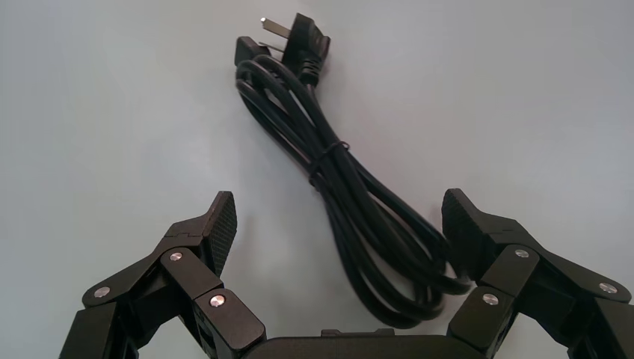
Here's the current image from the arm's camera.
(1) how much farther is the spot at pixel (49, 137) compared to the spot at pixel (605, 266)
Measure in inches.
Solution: 2.1 in
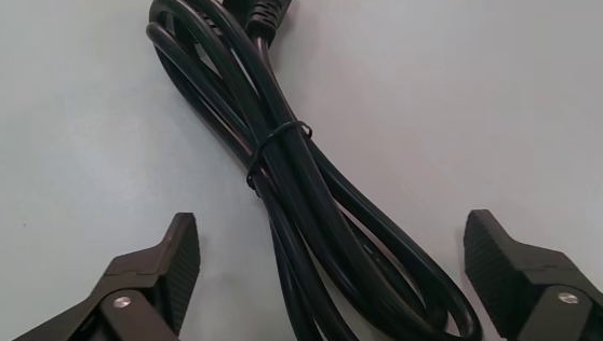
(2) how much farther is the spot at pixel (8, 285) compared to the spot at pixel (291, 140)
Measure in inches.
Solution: 1.1 in
